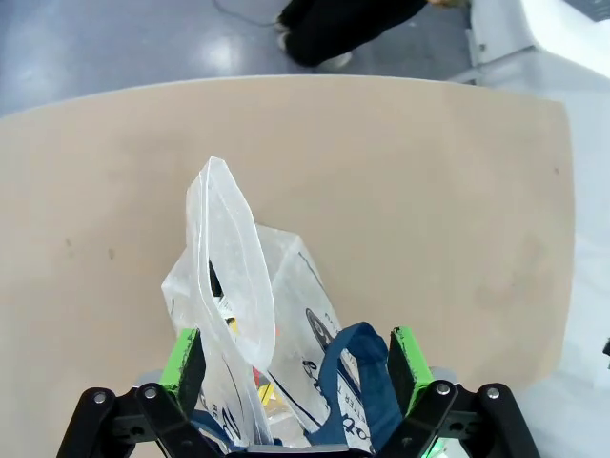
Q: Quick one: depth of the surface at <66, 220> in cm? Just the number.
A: 33.6
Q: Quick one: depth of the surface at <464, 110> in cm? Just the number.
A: 47.1
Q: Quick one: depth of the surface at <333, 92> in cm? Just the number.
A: 41.1
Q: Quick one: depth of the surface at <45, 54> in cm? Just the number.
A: 98.5
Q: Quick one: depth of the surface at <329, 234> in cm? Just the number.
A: 42.9
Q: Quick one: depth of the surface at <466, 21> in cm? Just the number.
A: 159.6
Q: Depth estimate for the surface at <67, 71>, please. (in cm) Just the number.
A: 103.0
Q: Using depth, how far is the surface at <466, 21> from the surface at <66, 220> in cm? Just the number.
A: 218.1
